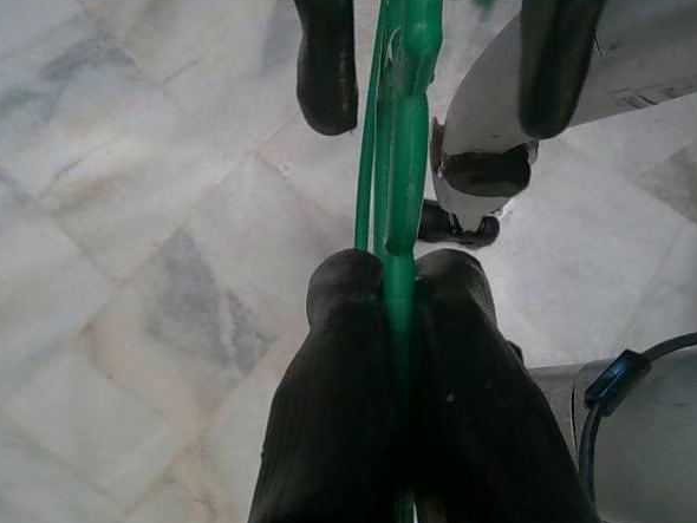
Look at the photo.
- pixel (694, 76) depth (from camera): 25.4 cm
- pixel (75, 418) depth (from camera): 78.7 cm
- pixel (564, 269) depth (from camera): 84.7 cm
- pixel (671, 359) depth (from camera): 24.1 cm
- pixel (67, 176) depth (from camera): 81.3 cm
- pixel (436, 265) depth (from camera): 8.7 cm
